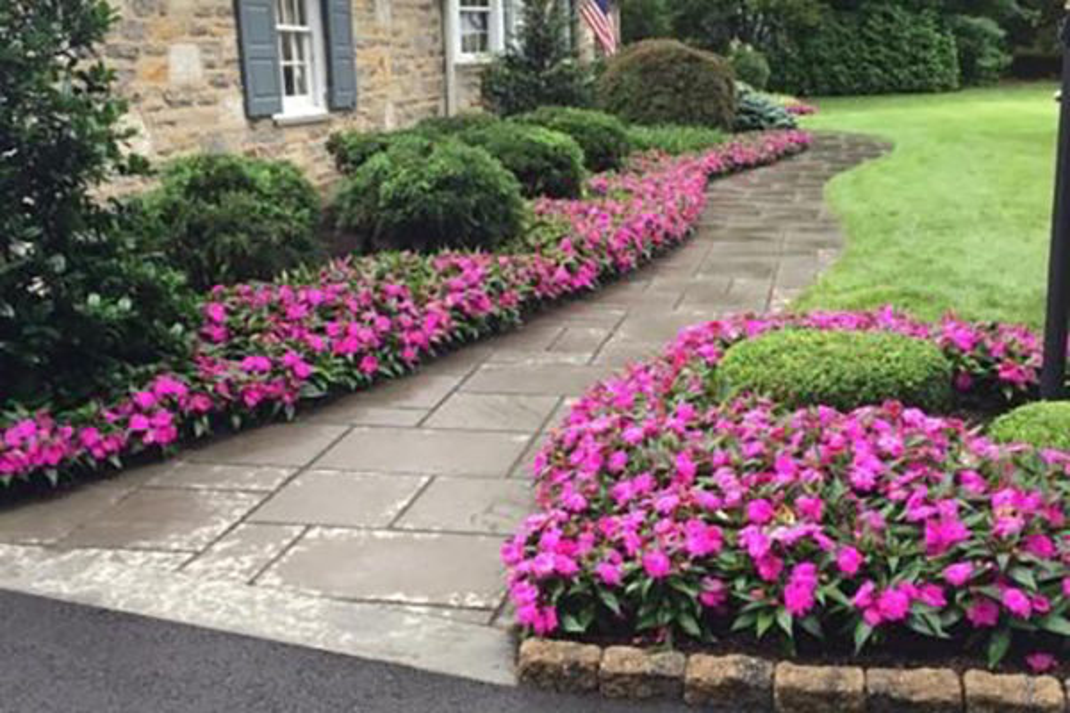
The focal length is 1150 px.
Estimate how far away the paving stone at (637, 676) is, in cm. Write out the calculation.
Edge pixels: (599, 670), (684, 677)
Actual span: about 20.6 cm
Apparent span = sqrt((684 - 599)^2 + (677 - 670)^2) = 85 px
Distance = focal length * actual span / apparent span = 1150 * 20.6 / 85 = 278.7 cm
